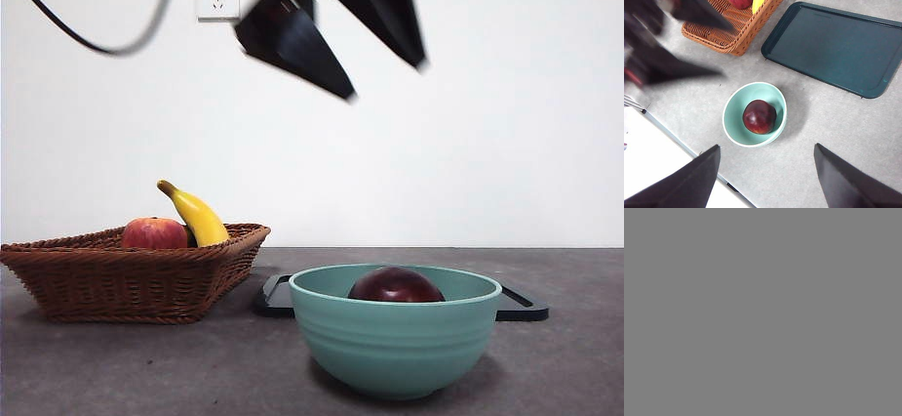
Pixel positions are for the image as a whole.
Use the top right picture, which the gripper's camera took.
In terms of depth, which comes first from the camera: the plum at (759, 116) or the tray at (836, 48)? Reply in plain English.
The closer one is the plum.

Ignore everything else; how wide is the plum at (759, 116)? Round it. Reply in plain English.
Around 6cm across.

